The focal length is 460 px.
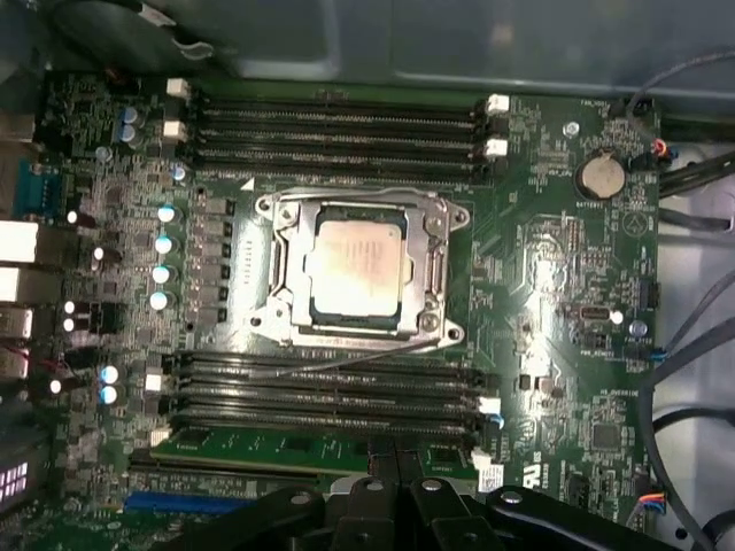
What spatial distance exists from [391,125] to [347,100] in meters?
0.024

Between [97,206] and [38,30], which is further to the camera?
[97,206]

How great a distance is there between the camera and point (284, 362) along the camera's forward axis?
21.5cm

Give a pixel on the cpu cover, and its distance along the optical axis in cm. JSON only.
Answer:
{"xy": [439, 255], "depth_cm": 21.2}

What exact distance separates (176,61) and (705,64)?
0.235 metres

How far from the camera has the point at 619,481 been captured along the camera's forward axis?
212 mm

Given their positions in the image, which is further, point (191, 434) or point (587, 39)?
point (191, 434)

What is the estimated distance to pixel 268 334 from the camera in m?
0.216

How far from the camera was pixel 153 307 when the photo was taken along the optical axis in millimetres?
211

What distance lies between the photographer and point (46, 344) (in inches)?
8.37

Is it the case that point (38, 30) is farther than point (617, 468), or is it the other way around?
point (617, 468)

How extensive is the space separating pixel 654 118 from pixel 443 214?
0.115m

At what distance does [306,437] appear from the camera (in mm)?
205

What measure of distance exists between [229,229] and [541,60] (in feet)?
0.526

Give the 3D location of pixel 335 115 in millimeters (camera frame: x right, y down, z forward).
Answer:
(-14, -80, 221)

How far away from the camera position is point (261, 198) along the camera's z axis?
21.9 cm

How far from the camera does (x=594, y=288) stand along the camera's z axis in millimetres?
217

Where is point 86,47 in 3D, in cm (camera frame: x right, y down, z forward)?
(-12.2, -10.3, 19.8)
